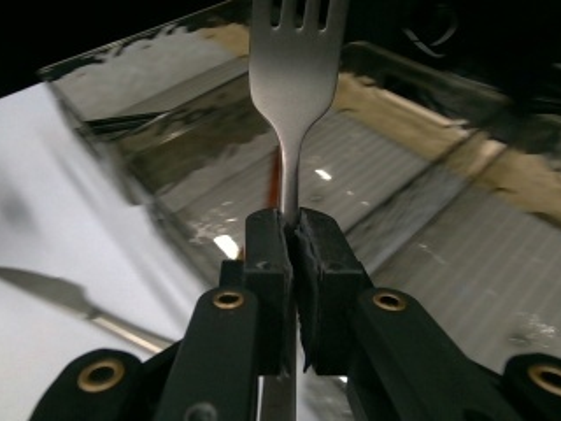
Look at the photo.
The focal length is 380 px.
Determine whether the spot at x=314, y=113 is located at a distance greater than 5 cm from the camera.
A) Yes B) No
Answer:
A
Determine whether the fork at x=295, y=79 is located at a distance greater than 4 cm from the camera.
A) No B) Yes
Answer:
B
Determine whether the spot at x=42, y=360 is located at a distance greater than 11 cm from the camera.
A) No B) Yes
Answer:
B
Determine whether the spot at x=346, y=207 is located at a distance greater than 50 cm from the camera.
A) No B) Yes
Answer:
A
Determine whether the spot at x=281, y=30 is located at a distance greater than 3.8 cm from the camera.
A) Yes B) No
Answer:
A
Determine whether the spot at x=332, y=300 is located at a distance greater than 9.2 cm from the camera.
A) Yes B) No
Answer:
B
